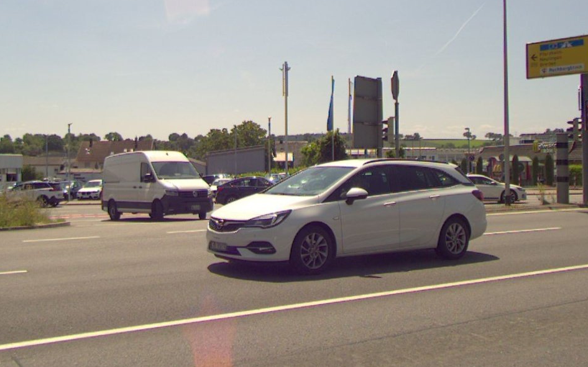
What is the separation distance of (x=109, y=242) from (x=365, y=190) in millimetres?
4754

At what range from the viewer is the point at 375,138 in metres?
25.7

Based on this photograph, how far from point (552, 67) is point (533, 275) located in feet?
64.6

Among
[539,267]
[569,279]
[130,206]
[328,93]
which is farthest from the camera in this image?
[328,93]

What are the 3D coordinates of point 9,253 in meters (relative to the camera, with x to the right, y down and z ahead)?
(-4.39, 1.05, 9.07)

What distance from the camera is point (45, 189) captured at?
1515 inches

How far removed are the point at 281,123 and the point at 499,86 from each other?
36.4 metres

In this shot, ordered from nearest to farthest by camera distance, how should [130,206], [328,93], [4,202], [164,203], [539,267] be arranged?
[539,267]
[4,202]
[164,203]
[130,206]
[328,93]

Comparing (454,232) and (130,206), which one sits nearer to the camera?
(454,232)

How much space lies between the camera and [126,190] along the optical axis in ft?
74.1

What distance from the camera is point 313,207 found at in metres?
8.15

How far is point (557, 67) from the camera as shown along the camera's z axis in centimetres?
2507

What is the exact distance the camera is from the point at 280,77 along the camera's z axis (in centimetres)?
5901

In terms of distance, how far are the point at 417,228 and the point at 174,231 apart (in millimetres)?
5379

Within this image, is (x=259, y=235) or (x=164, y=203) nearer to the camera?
(x=259, y=235)

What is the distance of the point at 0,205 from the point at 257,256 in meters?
9.68

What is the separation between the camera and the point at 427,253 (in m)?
9.52

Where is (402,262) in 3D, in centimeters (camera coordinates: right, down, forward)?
(144, 103, 865)

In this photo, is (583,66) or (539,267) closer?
(539,267)

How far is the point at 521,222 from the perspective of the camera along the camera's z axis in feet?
48.2

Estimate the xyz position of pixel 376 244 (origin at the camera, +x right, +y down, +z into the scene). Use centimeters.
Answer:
(112, 80, 874)

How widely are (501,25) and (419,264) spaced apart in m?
18.1

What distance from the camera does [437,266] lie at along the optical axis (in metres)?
8.29
